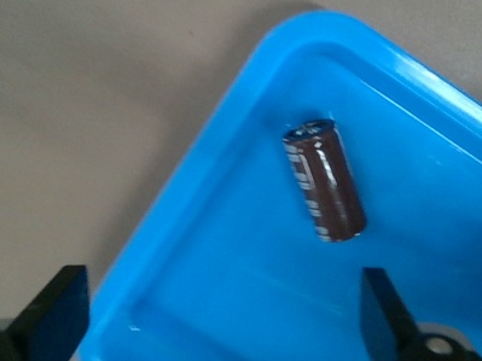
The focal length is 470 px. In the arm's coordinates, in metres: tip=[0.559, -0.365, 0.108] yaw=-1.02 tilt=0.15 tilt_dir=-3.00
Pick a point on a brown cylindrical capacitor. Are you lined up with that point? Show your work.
Brown cylindrical capacitor: pixel (323, 179)
Going straight down, the gripper lands at: (247, 180)
Error right in the picture: about 0.041 m
Error up in the picture: about 0.012 m
Picture right, in the arm's axes = (cos(yaw), sin(yaw)) = (cos(-1.02), sin(-1.02)) = (0.523, -0.852)
Picture up, in the arm's axes = (-sin(yaw), cos(yaw)) = (0.852, 0.523)
Move = error right * picture right + error up * picture up = 0.041 * (0.523, -0.852) + 0.012 * (0.852, 0.523) = (0.032, -0.029) m
Goal = tip + move = (0.559, -0.365) + (0.032, -0.029) = (0.591, -0.394) m
Length of the move = sqrt(0.032^2 + (-0.029)^2) = 0.043 m
Lined up (within 0.02 m)? 0.043 >= 0.02, so no
